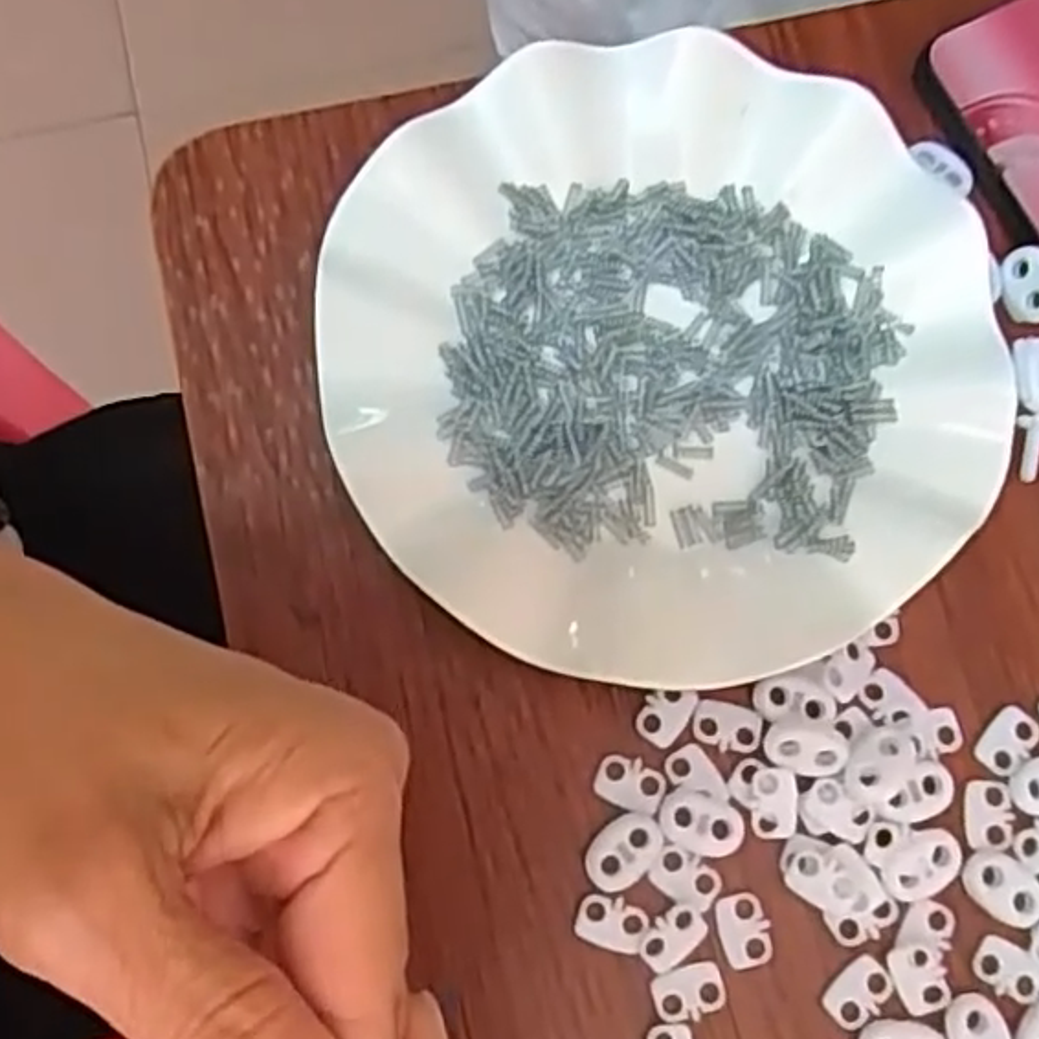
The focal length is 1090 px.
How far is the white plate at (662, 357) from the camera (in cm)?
30.9
